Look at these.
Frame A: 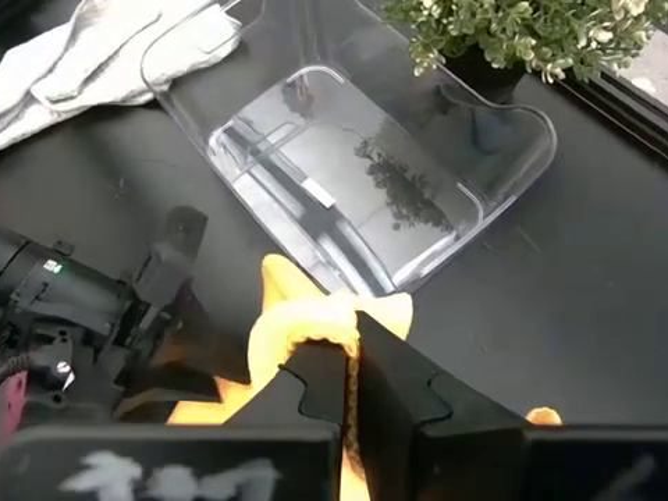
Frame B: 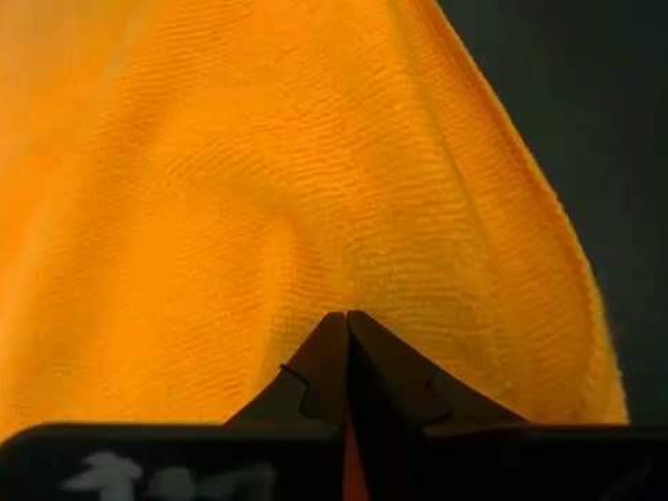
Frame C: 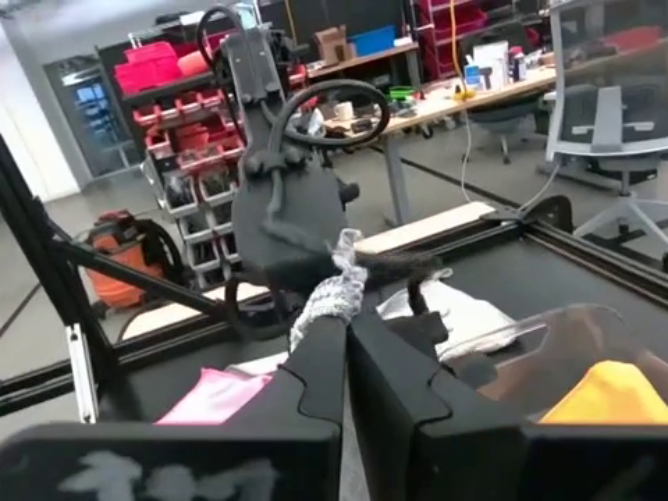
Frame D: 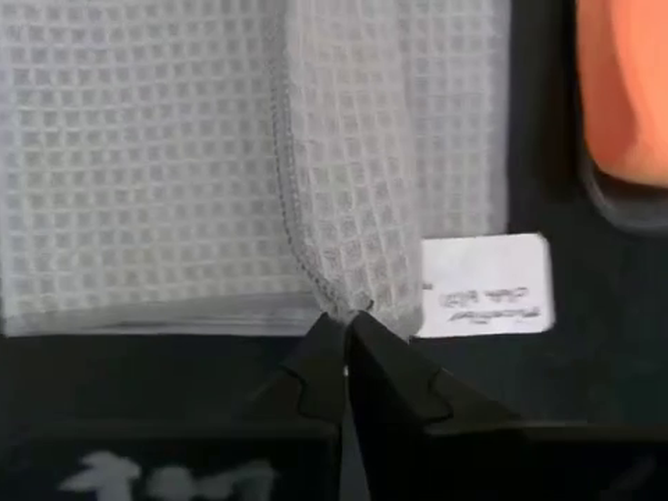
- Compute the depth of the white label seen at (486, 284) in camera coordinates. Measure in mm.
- 176 mm.
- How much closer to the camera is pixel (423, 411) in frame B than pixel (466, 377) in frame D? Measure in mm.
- 116 mm.
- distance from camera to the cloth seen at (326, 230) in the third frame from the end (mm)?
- 117 mm.
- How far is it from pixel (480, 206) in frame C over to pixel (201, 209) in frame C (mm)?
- 1680 mm.
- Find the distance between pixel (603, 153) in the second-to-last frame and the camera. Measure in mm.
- 1973 mm.
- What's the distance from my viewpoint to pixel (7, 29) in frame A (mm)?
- 487 mm.
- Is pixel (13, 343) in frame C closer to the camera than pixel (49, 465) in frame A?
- No.
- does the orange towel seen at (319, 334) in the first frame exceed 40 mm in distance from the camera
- Yes.
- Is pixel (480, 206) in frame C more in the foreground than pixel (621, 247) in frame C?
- Yes.
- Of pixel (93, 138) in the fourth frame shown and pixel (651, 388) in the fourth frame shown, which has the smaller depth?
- Pixel (93, 138) in the fourth frame shown.
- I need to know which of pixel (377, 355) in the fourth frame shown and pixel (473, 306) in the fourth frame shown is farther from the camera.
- Pixel (473, 306) in the fourth frame shown.
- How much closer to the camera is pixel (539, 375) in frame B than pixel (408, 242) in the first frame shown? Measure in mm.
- 261 mm.
